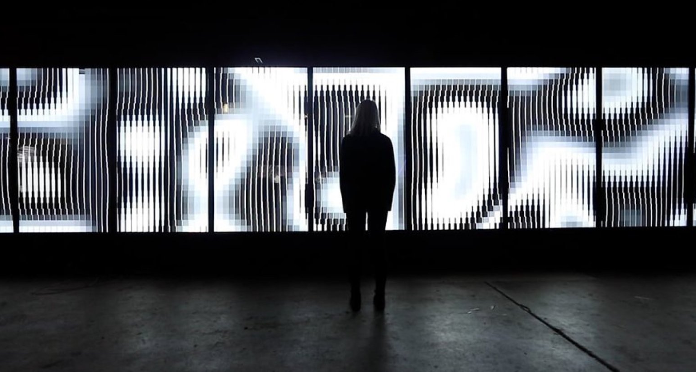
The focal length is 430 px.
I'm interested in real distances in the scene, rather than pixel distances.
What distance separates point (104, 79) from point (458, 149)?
185 inches

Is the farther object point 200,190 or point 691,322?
point 200,190

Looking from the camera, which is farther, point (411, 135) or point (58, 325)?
point (411, 135)

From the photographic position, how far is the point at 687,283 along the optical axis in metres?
4.91

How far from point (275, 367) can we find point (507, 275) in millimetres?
3589

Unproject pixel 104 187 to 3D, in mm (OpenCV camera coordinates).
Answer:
(-3156, 17, 5556)

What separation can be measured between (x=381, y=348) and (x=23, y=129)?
17.6 feet

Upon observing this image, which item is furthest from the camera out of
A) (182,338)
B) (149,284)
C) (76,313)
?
(149,284)

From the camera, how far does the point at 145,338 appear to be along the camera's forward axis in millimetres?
3249

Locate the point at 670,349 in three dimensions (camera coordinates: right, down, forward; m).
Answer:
(2.24, 1.14, 2.99)

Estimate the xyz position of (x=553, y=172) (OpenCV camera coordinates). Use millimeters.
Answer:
(2715, -174, 5677)

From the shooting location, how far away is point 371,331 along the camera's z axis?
3334 mm

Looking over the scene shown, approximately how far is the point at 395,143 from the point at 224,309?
9.68 ft

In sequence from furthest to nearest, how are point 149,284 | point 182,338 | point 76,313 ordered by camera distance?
1. point 149,284
2. point 76,313
3. point 182,338

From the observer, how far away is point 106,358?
9.47 feet

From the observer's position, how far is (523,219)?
5.72 meters

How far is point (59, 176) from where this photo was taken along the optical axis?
551cm

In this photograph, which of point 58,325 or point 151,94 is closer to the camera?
point 58,325

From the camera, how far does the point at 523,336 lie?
10.7 feet

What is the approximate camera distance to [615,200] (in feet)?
18.9

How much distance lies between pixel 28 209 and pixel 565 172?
701 centimetres

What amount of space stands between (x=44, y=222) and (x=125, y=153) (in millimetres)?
1360

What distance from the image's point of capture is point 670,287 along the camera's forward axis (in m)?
4.74
